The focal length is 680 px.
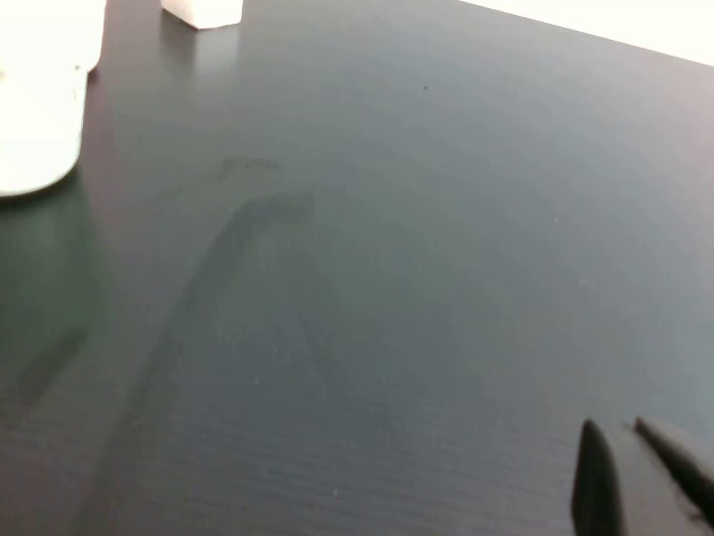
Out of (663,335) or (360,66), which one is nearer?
(663,335)

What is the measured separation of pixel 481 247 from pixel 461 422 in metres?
0.086

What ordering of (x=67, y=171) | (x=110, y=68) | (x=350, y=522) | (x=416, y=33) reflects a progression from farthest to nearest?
(x=416, y=33) > (x=110, y=68) > (x=67, y=171) > (x=350, y=522)

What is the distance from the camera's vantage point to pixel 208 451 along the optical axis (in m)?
0.174

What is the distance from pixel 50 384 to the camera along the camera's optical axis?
17.8 centimetres

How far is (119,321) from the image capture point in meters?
0.199

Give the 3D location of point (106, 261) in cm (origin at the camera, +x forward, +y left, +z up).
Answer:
(21.5, 7.9, 0.2)

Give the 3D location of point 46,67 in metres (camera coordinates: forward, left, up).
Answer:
(0.197, 0.089, 0.057)

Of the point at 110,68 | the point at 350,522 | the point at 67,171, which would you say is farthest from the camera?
the point at 110,68

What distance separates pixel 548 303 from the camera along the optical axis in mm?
247

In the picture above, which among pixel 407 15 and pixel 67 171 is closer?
pixel 67 171

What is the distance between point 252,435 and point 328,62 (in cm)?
23.1

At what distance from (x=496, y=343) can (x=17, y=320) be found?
145mm

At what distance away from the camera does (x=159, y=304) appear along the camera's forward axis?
0.678 feet

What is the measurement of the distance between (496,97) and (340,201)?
0.144 metres

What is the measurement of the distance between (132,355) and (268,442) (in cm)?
4.6

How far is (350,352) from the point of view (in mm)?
209

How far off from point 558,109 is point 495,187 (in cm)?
10.1

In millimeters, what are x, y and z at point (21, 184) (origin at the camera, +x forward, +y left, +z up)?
(220, 107, 27)

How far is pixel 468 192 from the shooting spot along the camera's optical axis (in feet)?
0.954

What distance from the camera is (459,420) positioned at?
7.83 inches

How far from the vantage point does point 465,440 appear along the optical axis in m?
0.194

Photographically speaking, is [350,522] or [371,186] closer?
[350,522]
